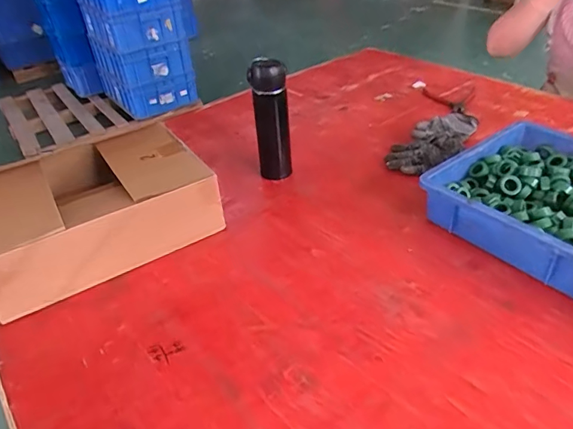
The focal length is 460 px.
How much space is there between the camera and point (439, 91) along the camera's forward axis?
3.690 ft

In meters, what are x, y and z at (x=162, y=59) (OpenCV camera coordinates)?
(-0.677, -0.850, 2.500)

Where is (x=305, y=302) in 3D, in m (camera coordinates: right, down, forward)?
(0.025, 0.117, 0.607)

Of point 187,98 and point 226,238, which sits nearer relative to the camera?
point 226,238

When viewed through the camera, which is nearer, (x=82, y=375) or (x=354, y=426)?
(x=354, y=426)

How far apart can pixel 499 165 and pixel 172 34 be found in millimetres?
2176

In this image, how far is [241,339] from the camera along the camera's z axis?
0.566 m

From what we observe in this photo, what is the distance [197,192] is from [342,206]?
0.811 ft

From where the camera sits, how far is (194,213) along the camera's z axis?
697 millimetres

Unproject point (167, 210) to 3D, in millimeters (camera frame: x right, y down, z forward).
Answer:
(-173, -7, 664)

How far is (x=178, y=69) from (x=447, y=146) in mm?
2080

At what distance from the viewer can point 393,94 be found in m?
1.151

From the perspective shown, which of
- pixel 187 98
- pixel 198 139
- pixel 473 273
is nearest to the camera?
pixel 473 273

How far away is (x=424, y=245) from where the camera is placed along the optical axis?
0.688 meters

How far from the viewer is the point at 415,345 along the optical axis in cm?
54.4

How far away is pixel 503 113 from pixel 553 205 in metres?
0.456

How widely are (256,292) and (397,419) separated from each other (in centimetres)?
24.3

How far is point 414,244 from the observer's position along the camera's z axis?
691mm

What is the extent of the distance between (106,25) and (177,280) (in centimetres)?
201.7

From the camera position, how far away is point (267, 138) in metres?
0.858

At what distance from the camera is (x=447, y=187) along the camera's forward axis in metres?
0.691

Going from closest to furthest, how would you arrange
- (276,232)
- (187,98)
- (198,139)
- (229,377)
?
(229,377) < (276,232) < (198,139) < (187,98)

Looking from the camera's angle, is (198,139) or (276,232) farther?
(198,139)
